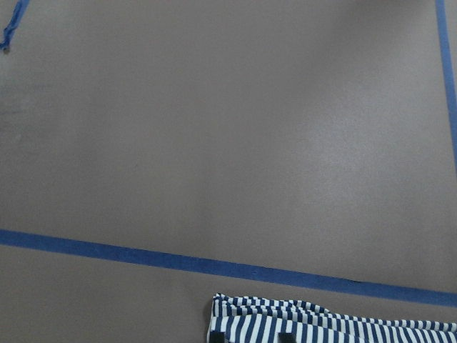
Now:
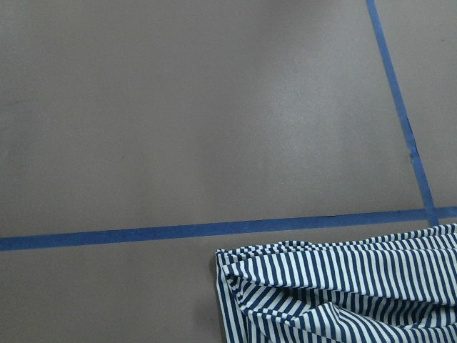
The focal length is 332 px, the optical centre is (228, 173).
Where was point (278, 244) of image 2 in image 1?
[289, 302]
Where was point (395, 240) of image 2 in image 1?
[431, 329]
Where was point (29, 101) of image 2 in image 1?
[55, 88]
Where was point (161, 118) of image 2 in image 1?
[187, 131]
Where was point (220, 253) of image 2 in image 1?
[218, 299]
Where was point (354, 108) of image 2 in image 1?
[406, 161]
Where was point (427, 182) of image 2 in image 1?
out of view
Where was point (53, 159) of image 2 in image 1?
[64, 153]
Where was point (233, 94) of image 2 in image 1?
[271, 120]
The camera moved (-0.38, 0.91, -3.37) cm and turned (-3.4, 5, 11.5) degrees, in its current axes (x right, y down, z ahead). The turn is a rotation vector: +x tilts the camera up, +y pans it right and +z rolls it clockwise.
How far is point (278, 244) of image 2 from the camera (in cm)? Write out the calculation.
Match in image 1: (289, 302)
Lens distortion: small
With the camera's turn undone = (289, 302) rotated by (3.4, -5, -11.5) degrees = (280, 267)
Shift in y = 267 − 244 = 23 px
Pixels from centre = 267 − 173 = 94 px
Depth = (focal length × move down − pixels from centre × move ahead) / shift = (332 × 0.91 − 94 × (-3.37)) / 23 = (302.12 − (-316.78)) / 23 = 618.9 / 23 = 26.9 cm
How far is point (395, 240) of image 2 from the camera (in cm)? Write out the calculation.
Match in image 1: (431, 329)
Lens distortion: small
With the camera's turn undone = (431, 329) rotated by (3.4, -5, -11.5) degrees = (412, 261)
Shift in y = 261 − 240 = 21 px
Pixels from centre = 261 − 173 = 88 px
Depth = (focal length × move down − pixels from centre × move ahead) / shift = (332 × 0.91 − 88 × (-3.37)) / 21 = (302.12 − (-296.56)) / 21 = 598.68 / 21 = 28.5 cm
